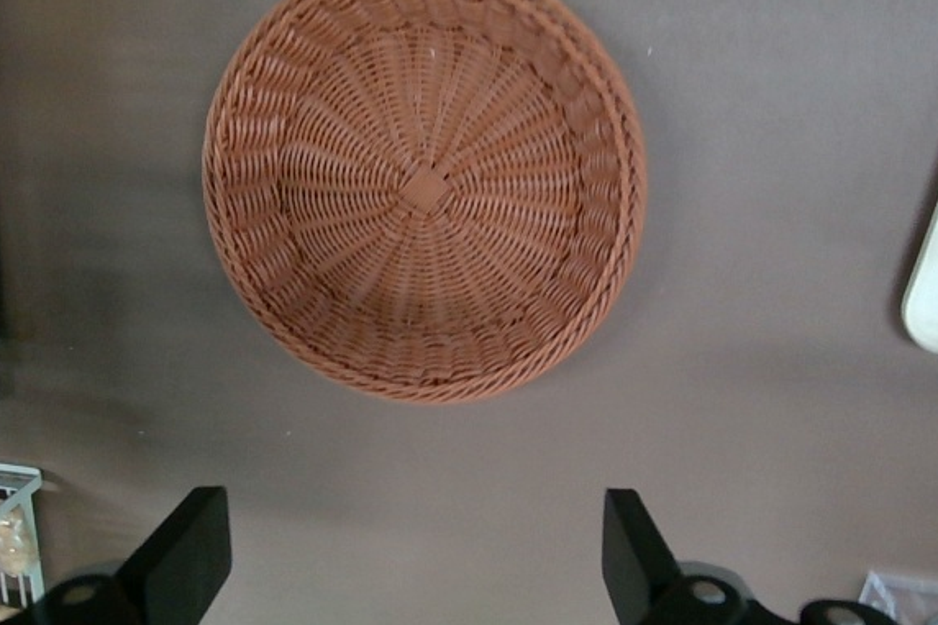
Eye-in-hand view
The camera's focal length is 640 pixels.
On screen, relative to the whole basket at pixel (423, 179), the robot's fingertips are lower.
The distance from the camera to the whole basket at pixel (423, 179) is 45 centimeters.
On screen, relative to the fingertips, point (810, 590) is lower.
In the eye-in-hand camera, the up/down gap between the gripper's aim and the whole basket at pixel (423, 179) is 8 centimeters up.
